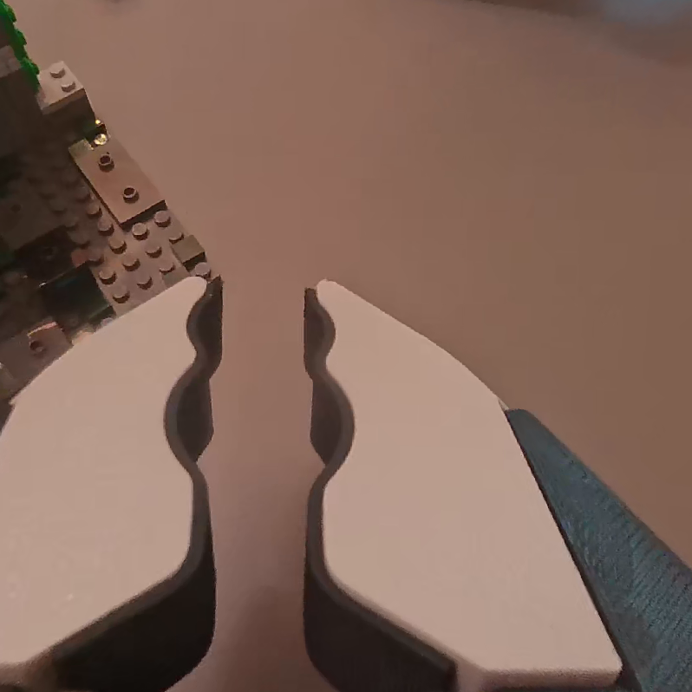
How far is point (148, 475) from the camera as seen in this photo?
81 millimetres

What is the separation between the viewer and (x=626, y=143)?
0.241 m

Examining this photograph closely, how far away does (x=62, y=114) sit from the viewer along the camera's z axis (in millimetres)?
223

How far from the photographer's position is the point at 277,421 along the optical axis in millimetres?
190

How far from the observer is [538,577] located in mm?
74
